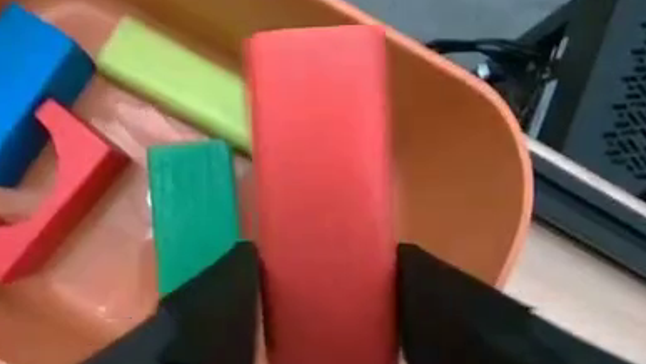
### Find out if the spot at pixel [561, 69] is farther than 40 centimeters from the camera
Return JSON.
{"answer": true}

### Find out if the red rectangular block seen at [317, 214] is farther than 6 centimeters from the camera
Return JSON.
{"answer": true}

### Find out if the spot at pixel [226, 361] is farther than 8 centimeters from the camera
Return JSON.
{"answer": false}

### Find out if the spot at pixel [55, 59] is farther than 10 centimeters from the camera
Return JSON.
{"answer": true}

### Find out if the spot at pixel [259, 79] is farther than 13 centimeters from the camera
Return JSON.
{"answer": false}

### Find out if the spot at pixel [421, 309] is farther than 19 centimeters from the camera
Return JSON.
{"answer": false}

